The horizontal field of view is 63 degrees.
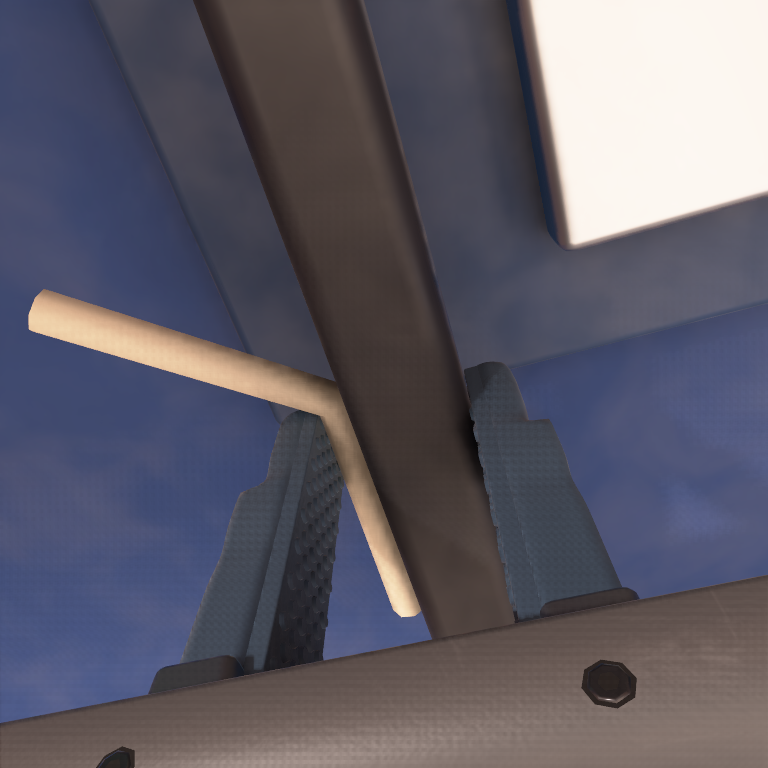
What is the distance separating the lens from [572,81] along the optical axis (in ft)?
0.476

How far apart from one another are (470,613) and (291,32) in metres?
0.130

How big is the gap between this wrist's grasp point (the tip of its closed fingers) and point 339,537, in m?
0.131

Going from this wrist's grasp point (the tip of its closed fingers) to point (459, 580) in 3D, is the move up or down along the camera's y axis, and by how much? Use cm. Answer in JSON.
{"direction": "down", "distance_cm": 3.8}

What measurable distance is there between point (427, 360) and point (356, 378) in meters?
0.015

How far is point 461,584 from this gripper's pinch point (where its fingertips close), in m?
0.042

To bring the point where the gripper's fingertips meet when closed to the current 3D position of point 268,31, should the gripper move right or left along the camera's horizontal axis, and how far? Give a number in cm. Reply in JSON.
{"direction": "left", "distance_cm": 2.2}

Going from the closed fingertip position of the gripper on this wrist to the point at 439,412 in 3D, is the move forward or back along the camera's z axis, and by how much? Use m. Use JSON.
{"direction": "back", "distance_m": 0.026}

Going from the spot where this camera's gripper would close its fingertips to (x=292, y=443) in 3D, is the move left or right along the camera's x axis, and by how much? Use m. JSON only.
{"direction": "left", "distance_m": 0.025}

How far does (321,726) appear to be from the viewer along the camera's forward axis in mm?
61

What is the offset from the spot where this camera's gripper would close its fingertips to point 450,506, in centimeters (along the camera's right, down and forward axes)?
(1.0, 1.8, -1.5)

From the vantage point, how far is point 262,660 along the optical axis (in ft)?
0.289

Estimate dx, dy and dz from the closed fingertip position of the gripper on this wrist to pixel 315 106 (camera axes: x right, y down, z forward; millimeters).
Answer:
(-15, -54, -53)

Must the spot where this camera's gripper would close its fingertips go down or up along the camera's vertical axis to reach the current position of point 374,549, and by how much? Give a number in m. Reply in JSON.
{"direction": "down", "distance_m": 0.034}

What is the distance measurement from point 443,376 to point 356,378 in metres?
0.017

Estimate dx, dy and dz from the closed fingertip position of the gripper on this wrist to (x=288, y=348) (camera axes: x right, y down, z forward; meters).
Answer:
(-0.035, -0.020, 0.045)

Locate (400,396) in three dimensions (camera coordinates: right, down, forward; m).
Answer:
(0.003, 0.003, 0.126)

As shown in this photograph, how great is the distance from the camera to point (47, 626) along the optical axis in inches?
11.76

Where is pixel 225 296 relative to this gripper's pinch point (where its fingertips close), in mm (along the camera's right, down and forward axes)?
(-53, -36, 38)

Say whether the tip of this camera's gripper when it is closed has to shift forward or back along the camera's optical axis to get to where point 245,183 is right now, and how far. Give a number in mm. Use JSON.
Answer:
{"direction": "forward", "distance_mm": 21}
